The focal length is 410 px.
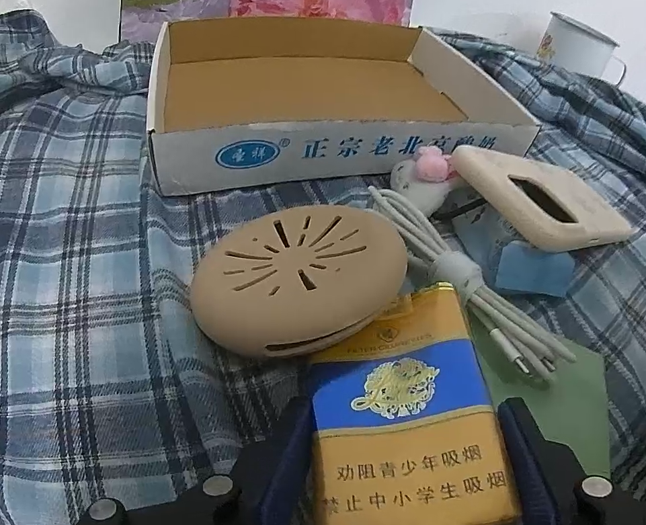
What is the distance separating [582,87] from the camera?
34.5cm

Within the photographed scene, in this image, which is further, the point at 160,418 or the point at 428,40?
the point at 428,40

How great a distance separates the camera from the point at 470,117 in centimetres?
30.2

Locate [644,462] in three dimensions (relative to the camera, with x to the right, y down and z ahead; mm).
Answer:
(127, 81, 115)

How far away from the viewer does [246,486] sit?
0.079 m

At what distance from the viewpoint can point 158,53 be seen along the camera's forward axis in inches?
8.98

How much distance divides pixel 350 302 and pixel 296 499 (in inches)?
2.33

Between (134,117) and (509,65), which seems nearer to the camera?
(134,117)

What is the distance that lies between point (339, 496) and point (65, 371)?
118mm

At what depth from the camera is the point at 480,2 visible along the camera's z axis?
1.488 ft

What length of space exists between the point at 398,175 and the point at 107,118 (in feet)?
0.678

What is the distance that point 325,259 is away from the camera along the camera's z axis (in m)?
0.141

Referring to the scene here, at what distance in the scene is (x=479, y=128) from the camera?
225mm

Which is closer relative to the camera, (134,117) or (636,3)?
(134,117)

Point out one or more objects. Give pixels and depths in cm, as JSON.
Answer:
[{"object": "box", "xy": [339, 152], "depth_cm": 21.2}, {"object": "yellow pack", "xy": [414, 437], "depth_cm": 9.8}]

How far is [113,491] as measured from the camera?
4.32 inches

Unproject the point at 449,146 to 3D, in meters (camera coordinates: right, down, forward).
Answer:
(0.072, -0.070, 0.229)

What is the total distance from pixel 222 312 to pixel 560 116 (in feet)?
1.197
